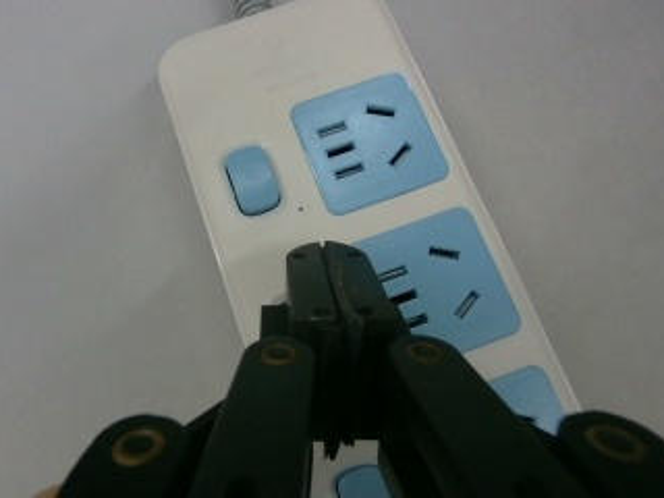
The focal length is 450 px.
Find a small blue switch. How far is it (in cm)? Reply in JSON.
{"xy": [254, 187], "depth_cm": 12.0}
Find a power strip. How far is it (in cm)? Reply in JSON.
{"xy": [320, 154], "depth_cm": 12.3}
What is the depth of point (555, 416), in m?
0.105
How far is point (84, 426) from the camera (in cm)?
13.6
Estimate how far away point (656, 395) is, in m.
0.132
